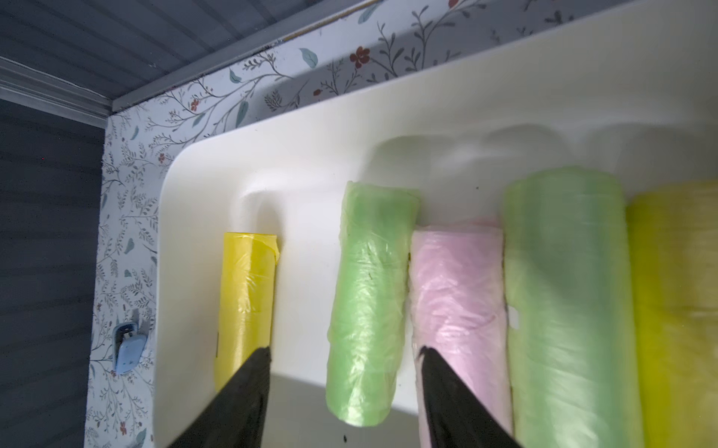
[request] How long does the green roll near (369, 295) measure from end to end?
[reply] Around 5.4 inches, longest side.
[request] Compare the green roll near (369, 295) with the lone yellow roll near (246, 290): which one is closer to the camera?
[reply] The green roll is nearer.
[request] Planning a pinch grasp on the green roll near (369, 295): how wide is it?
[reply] About 1.8 inches, judging by the image.
